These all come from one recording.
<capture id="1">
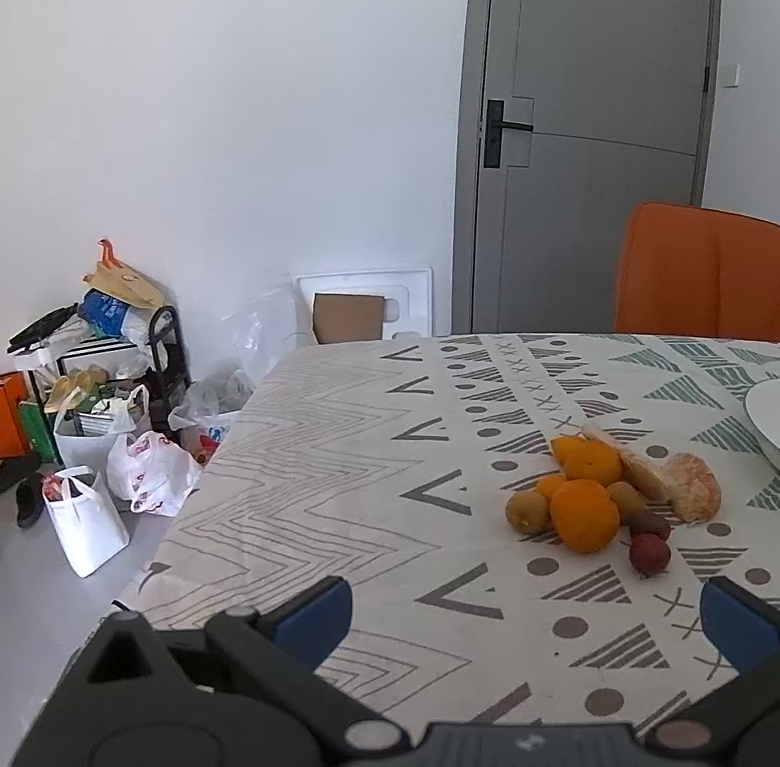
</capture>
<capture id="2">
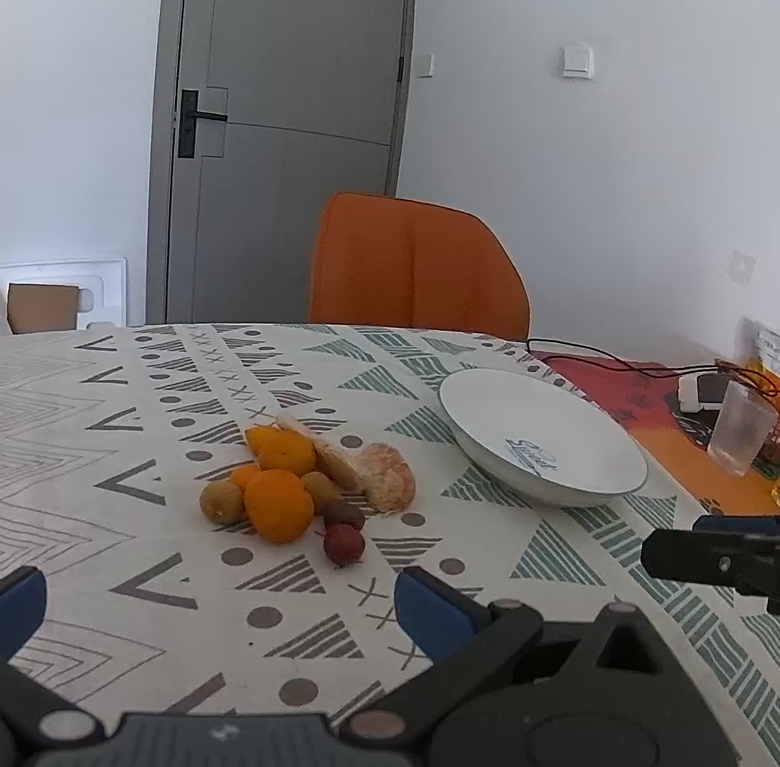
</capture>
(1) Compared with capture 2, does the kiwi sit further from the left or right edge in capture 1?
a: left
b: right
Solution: a
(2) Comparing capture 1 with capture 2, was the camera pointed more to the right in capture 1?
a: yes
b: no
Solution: b
